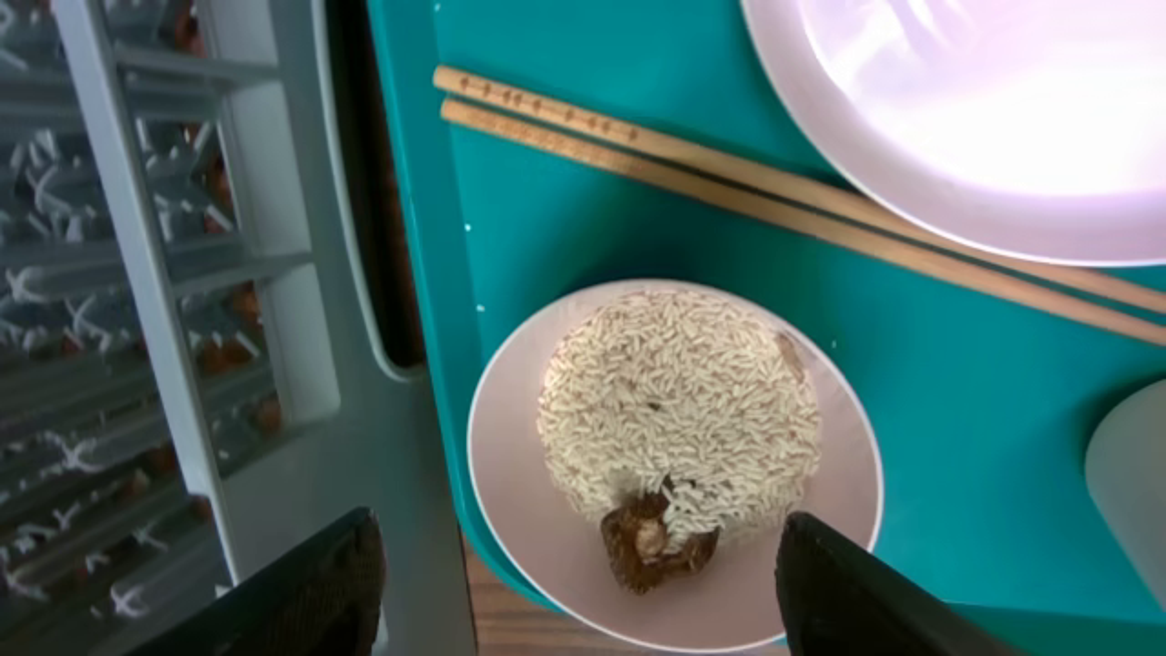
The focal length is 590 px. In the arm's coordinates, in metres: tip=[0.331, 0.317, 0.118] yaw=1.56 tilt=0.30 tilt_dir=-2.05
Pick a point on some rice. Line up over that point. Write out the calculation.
Rice: pixel (678, 399)
Spot straight below the gripper: (667, 341)
Error right in the picture ≈ 0.005 m
Error up in the picture ≈ -0.019 m
Picture right, in the arm's axes = (cos(yaw), sin(yaw)) = (cos(1.56), sin(1.56)) = (0.011, 1.000)
Picture up, in the arm's axes = (-sin(yaw), cos(yaw)) = (-1.000, 0.011)
Move = error right × picture right + error up × picture up = 0.005 × (0.011, 1.000) + (-0.019) × (-1.000, 0.011) = (0.019, 0.005) m
Target = tip + move = (0.331, 0.317) + (0.019, 0.005) = (0.350, 0.322) m
Length of the move = √(0.019² + 0.005²) = 0.01965 m
Lined up before moving (within 0.02 m)? 0.01965 < 0.02, so yes
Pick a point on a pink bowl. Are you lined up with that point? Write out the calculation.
Pink bowl: pixel (711, 613)
Spot straight below the gripper: (667, 341)
Error right in the picture ≈ 0.022 m
Error up in the picture ≈ -0.080 m
Picture right, in the arm's axes = (cos(yaw), sin(yaw)) = (cos(1.56), sin(1.56)) = (0.011, 1.000)
Picture up, in the arm's axes = (-sin(yaw), cos(yaw)) = (-1.000, 0.011)
Move = error right × picture right + error up × picture up = 0.022 × (0.011, 1.000) + (-0.080) × (-1.000, 0.011) = (0.080, 0.021) m
Target = tip + move = (0.331, 0.317) + (0.080, 0.021) = (0.411, 0.338) m
Length of the move = √(0.080² + 0.021²) = 0.083 m
Lined up (within 0.02 m)? 0.083 ≥ 0.02, so no
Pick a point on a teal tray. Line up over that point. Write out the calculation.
Teal tray: pixel (990, 381)
Spot straight below the gripper: (667, 341)
Error right in the picture ≈ 0.098 m
Error up in the picture ≈ -0.006 m
Picture right, in the arm's axes = (cos(yaw), sin(yaw)) = (cos(1.56), sin(1.56)) = (0.011, 1.000)
Picture up, in the arm's axes = (-sin(yaw), cos(yaw)) = (-1.000, 0.011)
Move = error right × picture right + error up × picture up = 0.098 × (0.011, 1.000) + (-0.006) × (-1.000, 0.011) = (0.007, 0.098) m
Target = tip + move = (0.331, 0.317) + (0.007, 0.098) = (0.338, 0.415) m
Length of the move = √(0.007² + 0.098²) = 0.098 m
Lined up before moving (within 0.02 m)? 0.098 ≥ 0.02, so no
